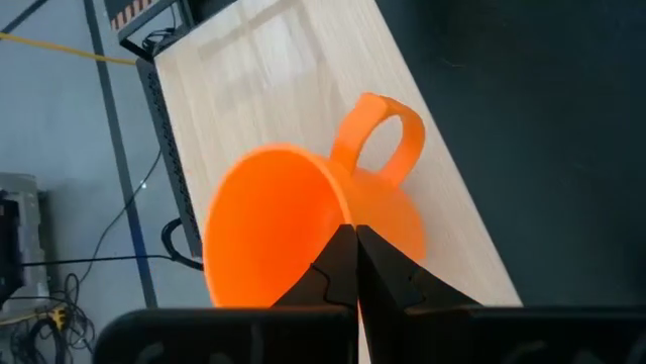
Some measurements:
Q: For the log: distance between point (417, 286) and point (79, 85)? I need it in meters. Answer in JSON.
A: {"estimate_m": 2.25}
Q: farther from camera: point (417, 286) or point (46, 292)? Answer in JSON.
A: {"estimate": "point (46, 292)"}
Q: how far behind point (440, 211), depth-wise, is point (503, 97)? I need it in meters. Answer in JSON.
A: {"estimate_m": 0.12}
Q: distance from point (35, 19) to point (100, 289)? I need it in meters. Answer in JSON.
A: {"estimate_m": 1.71}
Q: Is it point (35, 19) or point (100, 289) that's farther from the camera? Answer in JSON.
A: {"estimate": "point (35, 19)"}
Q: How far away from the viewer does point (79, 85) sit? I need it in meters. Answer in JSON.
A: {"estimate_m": 1.76}
